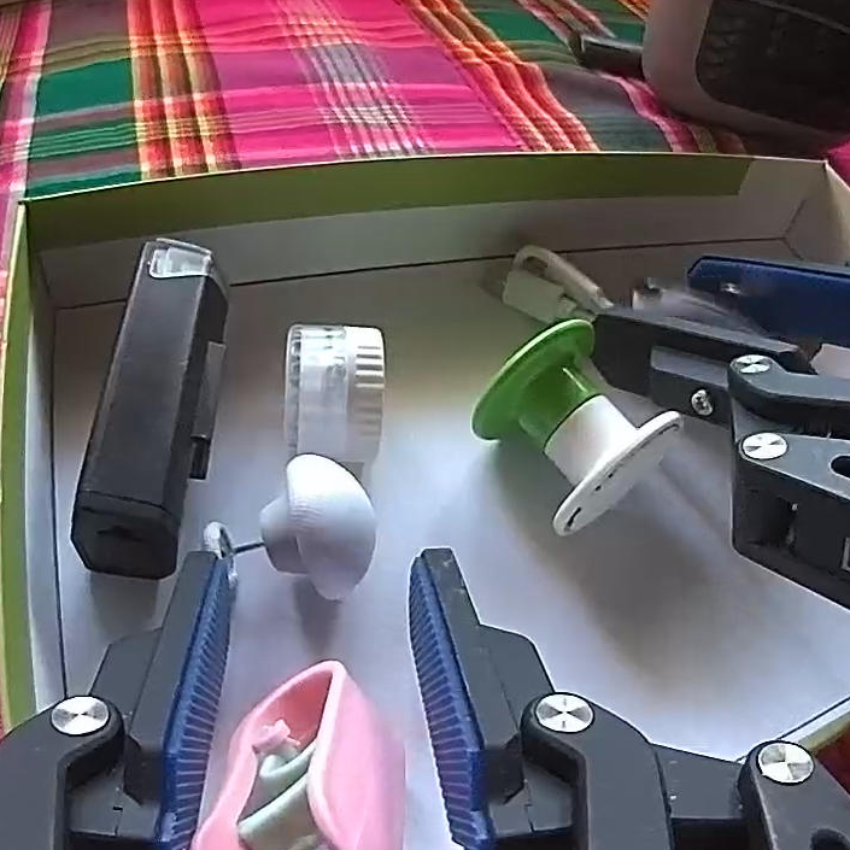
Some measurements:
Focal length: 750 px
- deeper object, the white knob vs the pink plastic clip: the white knob
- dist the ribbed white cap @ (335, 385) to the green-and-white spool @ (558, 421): 4.5cm
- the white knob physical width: 1.9cm
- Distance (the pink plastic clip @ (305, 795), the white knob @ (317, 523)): 4.7cm
